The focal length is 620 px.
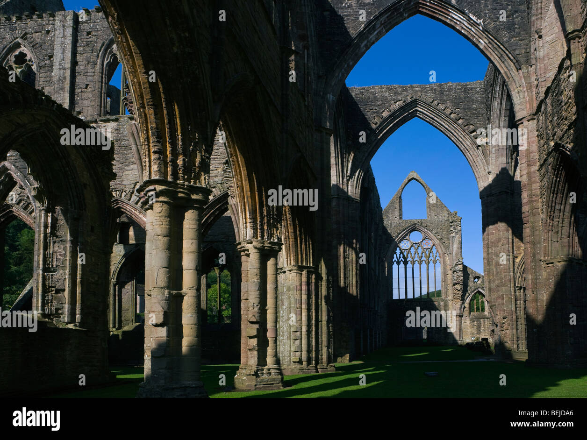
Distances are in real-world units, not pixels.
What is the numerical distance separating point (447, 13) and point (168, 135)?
13.5m

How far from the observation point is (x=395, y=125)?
23878 millimetres

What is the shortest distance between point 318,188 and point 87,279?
20.6 ft

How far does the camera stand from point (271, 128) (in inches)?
434

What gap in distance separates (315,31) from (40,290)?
1044 centimetres

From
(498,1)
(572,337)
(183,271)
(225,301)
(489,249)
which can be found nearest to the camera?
(183,271)

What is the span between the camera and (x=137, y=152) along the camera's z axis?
19.3 m

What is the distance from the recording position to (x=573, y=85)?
12.4 m

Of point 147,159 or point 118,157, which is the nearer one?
point 147,159

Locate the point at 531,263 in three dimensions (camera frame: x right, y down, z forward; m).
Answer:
(5.85, 1.07, 15.22)

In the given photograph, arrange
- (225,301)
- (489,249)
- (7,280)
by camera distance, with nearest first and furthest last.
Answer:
(489,249)
(7,280)
(225,301)

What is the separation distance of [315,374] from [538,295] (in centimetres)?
583

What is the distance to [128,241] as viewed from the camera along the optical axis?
21183mm

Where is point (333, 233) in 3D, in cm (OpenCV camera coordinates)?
(140, 46, 2152)

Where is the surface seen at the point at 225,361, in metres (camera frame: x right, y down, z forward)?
(-2.23, 4.68, 20.44)

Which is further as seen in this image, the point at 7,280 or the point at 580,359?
the point at 7,280

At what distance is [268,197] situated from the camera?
11.0 metres

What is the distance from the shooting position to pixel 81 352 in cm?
1122

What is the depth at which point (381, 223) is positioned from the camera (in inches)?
1533

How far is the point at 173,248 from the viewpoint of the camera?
678 cm

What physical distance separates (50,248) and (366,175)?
59.0 ft

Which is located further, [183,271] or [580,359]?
[580,359]

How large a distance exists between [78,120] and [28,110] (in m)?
1.58
